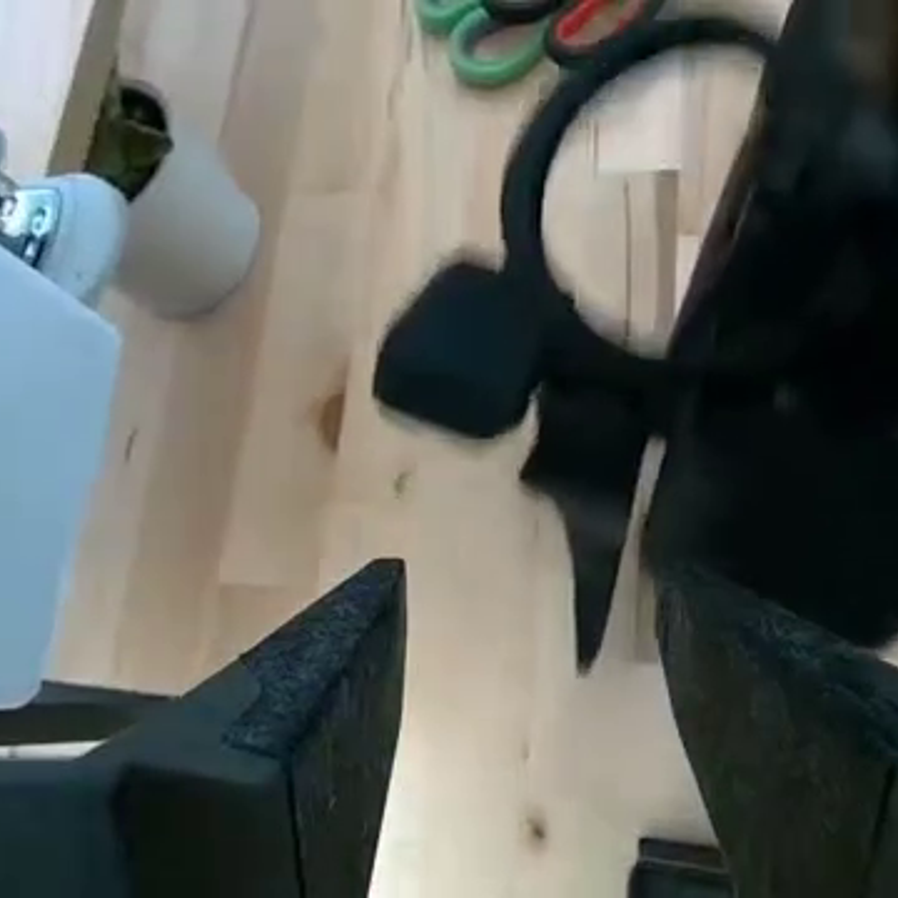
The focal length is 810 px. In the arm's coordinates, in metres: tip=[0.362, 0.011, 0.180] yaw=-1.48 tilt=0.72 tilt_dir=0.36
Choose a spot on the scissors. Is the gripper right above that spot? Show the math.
Scissors: pixel (540, 46)
Going straight down, the gripper lands at: (619, 686)
Offset right in the image ~ -0.017 m
Offset up in the image ~ 0.270 m
Image right, in the arm's axes = (cos(yaw), sin(yaw)) = (cos(-1.48), sin(-1.48)) = (0.091, -0.996)
Image up, in the arm's axes = (-sin(yaw), cos(yaw)) = (0.996, 0.091)
Move = offset right * image right + offset up * image up = -0.017 * (0.091, -0.996) + 0.270 * (0.996, 0.091) = (0.267, 0.042) m
New position = tip + move = (0.362, 0.011) + (0.267, 0.042) = (0.629, 0.053) m
Distance to move = sqrt(0.267**2 + 0.042**2) = 0.270 m
Lined up (within 0.02 m)? 0.270 >= 0.02, so no
